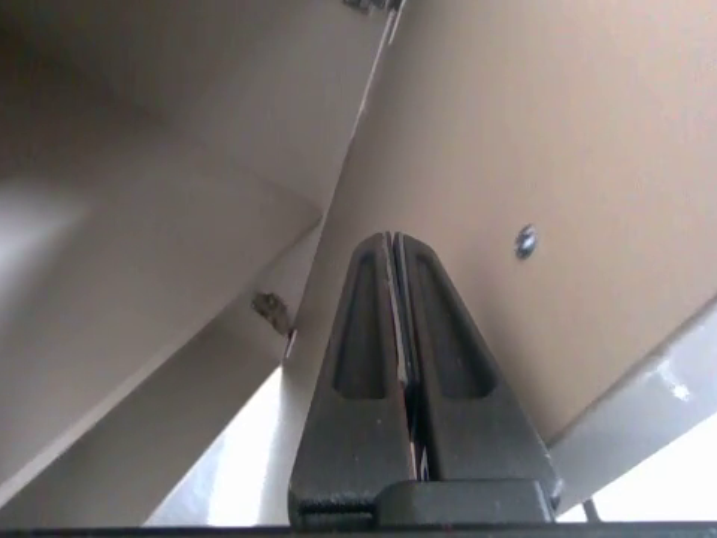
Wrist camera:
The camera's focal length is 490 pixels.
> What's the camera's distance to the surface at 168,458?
approximately 0.499 m
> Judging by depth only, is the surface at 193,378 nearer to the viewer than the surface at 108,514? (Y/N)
N
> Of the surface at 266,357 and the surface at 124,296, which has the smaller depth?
the surface at 124,296
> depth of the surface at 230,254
approximately 0.399 m
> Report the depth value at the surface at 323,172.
approximately 0.485 m
